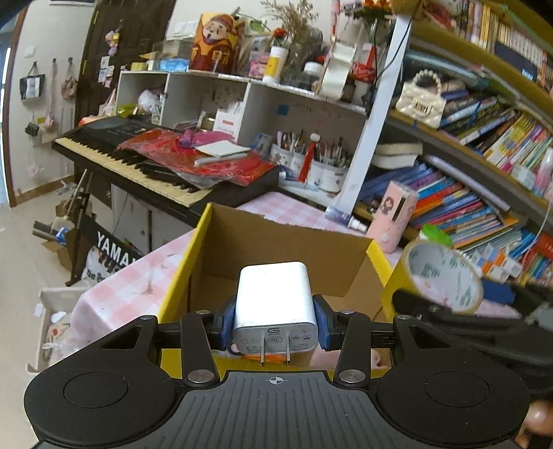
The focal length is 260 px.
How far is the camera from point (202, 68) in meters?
0.72

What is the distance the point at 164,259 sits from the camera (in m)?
0.38

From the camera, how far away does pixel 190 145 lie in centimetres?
68.7

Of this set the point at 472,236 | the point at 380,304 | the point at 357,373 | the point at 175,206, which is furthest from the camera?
the point at 472,236

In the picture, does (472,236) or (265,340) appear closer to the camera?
(265,340)

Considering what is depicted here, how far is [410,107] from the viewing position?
52.3 cm

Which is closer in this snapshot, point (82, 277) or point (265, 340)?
point (265, 340)

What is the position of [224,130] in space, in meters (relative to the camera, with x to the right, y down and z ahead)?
(-0.190, -0.381, 0.842)

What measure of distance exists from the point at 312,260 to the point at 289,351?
0.827 ft

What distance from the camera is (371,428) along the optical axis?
1.60 inches

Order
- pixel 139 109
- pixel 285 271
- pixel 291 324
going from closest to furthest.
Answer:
pixel 291 324 < pixel 285 271 < pixel 139 109

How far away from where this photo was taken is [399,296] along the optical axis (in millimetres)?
164

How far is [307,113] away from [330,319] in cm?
95.6

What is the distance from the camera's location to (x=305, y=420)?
0.148 ft

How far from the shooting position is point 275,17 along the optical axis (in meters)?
0.75

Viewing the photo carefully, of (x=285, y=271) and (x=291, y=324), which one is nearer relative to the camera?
(x=291, y=324)

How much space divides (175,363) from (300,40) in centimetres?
89.4

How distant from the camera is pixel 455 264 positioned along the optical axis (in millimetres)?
198

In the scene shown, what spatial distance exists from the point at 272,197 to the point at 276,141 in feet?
1.02

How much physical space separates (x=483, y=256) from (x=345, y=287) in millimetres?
542

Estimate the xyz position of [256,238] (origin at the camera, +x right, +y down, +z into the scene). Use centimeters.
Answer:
(-2.9, -0.1, 34.8)

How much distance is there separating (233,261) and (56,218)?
1.30 metres

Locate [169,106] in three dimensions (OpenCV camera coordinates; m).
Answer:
(-0.451, -0.547, 0.902)
